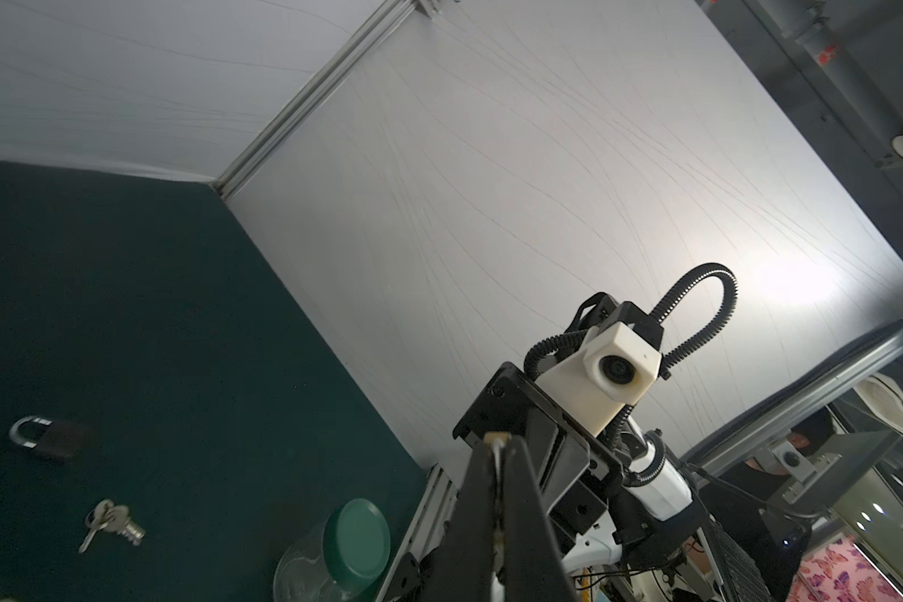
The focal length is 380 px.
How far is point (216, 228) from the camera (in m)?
0.725
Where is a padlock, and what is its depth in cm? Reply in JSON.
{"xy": [63, 438], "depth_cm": 36.4}
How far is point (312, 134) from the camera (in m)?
0.818
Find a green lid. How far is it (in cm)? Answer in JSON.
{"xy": [357, 530], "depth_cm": 43.9}
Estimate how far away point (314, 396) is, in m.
0.660
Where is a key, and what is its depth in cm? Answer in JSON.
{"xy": [97, 518], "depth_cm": 35.5}
